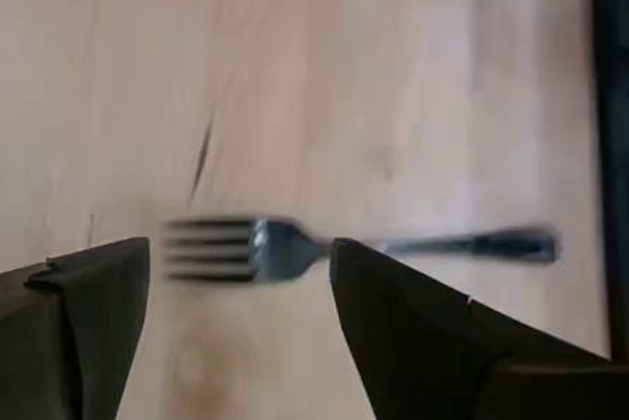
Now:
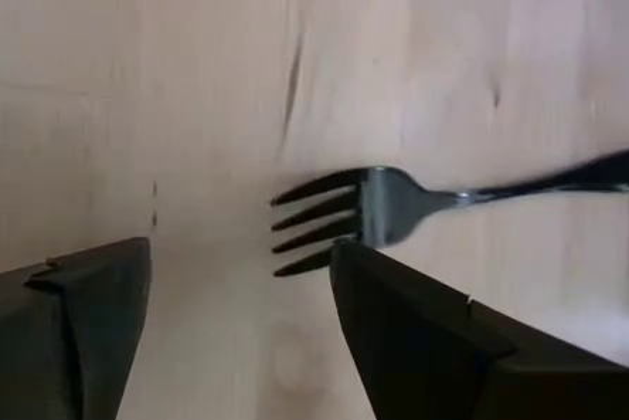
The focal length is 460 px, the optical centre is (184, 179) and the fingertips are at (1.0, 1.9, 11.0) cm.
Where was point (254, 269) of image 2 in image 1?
[165, 286]
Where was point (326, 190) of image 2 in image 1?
[227, 230]
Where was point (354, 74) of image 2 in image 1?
[255, 150]
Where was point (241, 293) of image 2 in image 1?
[158, 306]
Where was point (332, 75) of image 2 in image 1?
[236, 150]
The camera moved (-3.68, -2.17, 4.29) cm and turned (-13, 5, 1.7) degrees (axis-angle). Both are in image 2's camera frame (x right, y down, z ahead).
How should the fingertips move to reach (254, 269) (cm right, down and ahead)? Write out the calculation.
In image 1: (165, 286)
Lens distortion: small
Without the rotation = (165, 286) rotated by (13, -5, -1.7) degrees = (127, 181)
Shift in x = 127 - 254 = -127 px
Pixels from centre = 127 - 184 = -57 px
Depth = (focal length × move right - pixels from centre × move ahead) / shift = (460 × (-3.68) - (-57) × 4.29) / (-127) = (-1692.8 - (-244.53)) / (-127) = -1448.27 / (-127) = 11.4 cm
Right of the camera = (x - centre x) × depth / focal length = (254 - 184) × 11.4 / 460 = 1.7 cm
Down from the camera = (y - centre y) × depth / focal length = (269 - 179) × 11.4 / 460 = 2.2 cm
Offset = (right, down, depth) - fingertips = (1.7, 2.2, 11.4) - (1.0, 1.9, 11.0) = (0.7, 0.3, 0.4) cm
Between the fingers? yes
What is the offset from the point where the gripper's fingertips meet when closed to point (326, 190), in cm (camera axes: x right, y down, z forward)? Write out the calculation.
In image 1: (227, 230)
Lens distortion: small
Without the rotation = (227, 230) rotated by (13, -5, -1.7) degrees = (187, 124)
Shift in x = 187 - 326 = -139 px
Pixels from centre = 187 - 184 = 3 px
Depth = (focal length × move right - pixels from centre × move ahead) / shift = (460 × (-3.68) - 3 × 4.29) / (-139) = (-1692.8 - 12.87) / (-139) = -1705.67 / (-139) = 12.3 cm
Right of the camera = (x - centre x) × depth / focal length = (326 - 184) × 12.3 / 460 = 3.8 cm
Down from the camera = (y - centre y) × depth / focal length = (190 - 179) × 12.3 / 460 = 0.3 cm
Offset = (right, down, depth) - fingertips = (3.8, 0.3, 12.3) - (1.0, 1.9, 11.0) = (2.8, -1.6, 1.3) cm
Between the fingers? no
